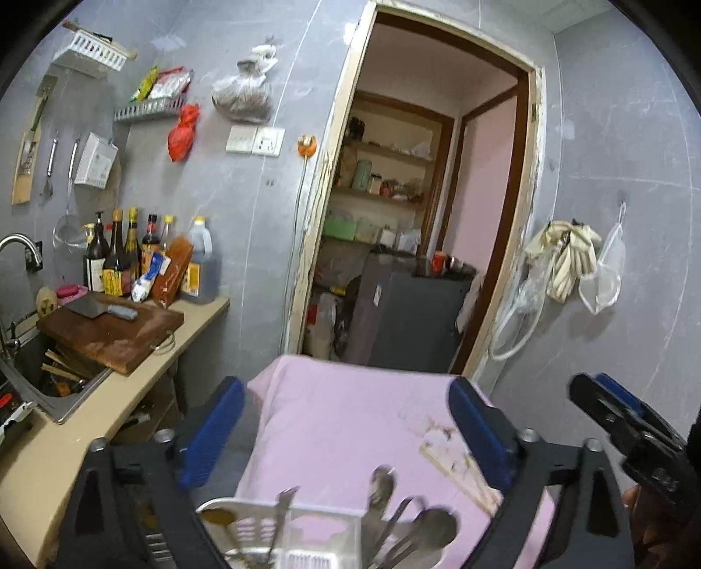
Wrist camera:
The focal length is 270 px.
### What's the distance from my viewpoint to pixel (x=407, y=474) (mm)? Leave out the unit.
348

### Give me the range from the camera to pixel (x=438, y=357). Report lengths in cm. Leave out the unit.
137.9

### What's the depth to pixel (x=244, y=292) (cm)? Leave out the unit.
81.4

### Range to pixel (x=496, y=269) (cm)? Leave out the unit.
91.8

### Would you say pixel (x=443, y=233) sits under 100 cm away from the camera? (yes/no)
No.

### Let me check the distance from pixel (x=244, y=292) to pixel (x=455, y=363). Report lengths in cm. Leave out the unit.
91.0

